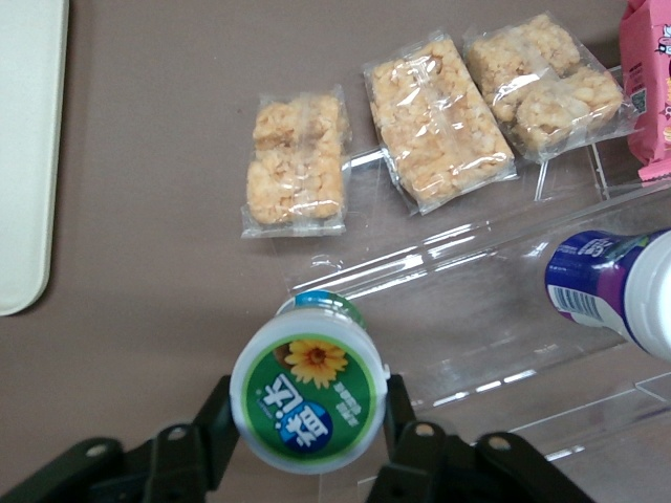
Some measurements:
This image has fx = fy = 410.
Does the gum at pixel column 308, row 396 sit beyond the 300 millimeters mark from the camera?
nope
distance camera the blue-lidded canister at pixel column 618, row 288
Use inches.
6.2 inches
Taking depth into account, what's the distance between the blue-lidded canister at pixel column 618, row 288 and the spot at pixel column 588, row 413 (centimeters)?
20.5 centimeters
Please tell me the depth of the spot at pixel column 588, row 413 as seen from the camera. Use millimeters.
310 millimeters
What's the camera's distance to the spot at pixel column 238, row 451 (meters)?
0.310 meters
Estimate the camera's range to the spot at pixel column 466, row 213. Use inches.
12.0 inches
